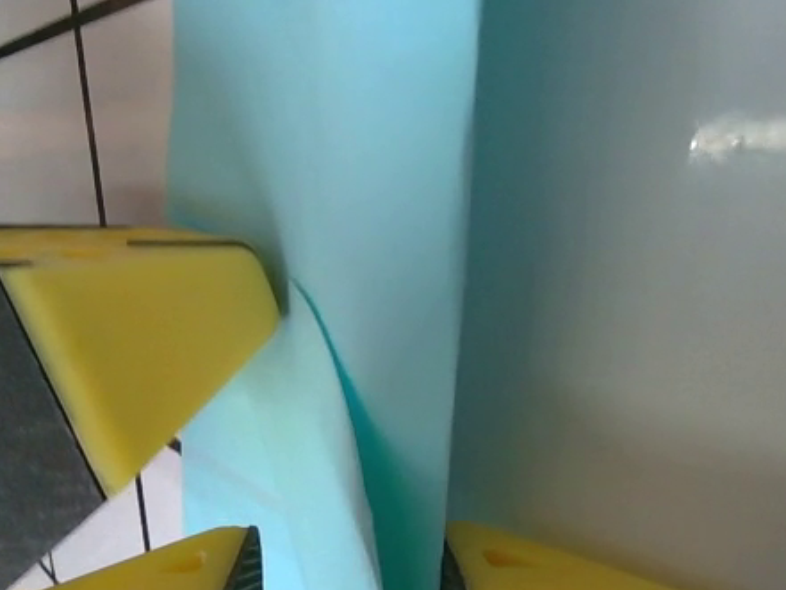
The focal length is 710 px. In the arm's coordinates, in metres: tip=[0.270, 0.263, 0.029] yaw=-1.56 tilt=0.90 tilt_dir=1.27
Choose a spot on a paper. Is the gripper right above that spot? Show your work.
Paper: pixel (328, 132)
Where the gripper would land: (407, 527)
Offset right in the picture ≈ -0.018 m
Offset up in the picture ≈ 0.055 m
Picture right, in the arm's axes = (cos(yaw), sin(yaw)) = (cos(-1.56), sin(-1.56)) = (0.011, -1.000)
Picture up, in the arm's axes = (-sin(yaw), cos(yaw)) = (1.000, 0.011)
Move = offset right * picture right + offset up * picture up = -0.018 * (0.011, -1.000) + 0.055 * (1.000, 0.011) = (0.055, 0.019) m
Goal = tip + move = (0.270, 0.263) + (0.055, 0.019) = (0.325, 0.282) m
Distance to move = sqrt(0.055^2 + 0.019^2) = 0.058 m
Lined up (within 0.02 m)? 0.058 >= 0.02, so no
